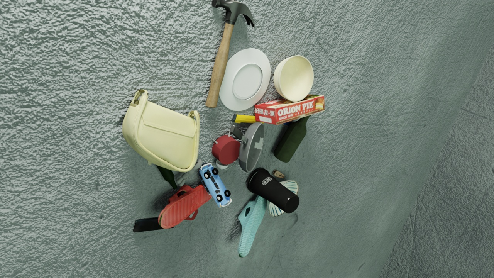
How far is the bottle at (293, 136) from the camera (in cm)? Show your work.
Opposite edges: (309, 116), (281, 161)
True size across the view ≈ 20.2 cm
Size in pixels = √((309 - 281)² + (161 - 116)²) = 53 px
Focal length ≈ 350 px
Distance from the camera = focal length × true size / size in pixels = 350 × 20.2 / 53 = 133.4 cm
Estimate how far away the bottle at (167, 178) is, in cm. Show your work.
Opposite edges: (159, 166), (174, 189)
True size across the view ≈ 8.7 cm
Size in pixels = √((174 - 159)² + (189 - 166)²) = 27 px
Distance from the camera = focal length × true size / size in pixels = 350 × 8.7 / 27 = 112.8 cm
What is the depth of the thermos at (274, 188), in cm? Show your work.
Opposite edges: (249, 174), (297, 207)
True size across the view ≈ 21.7 cm
Size in pixels = √((297 - 249)² + (207 - 174)²) = 58 px
Distance from the camera = focal length × true size / size in pixels = 350 × 21.7 / 58 = 130.9 cm
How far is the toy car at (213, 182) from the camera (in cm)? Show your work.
Opposite edges: (203, 164), (226, 206)
True size across the view ≈ 15.8 cm
Size in pixels = √((226 - 203)² + (206 - 164)²) = 48 px
Distance from the camera = focal length × true size / size in pixels = 350 × 15.8 / 48 = 115.2 cm
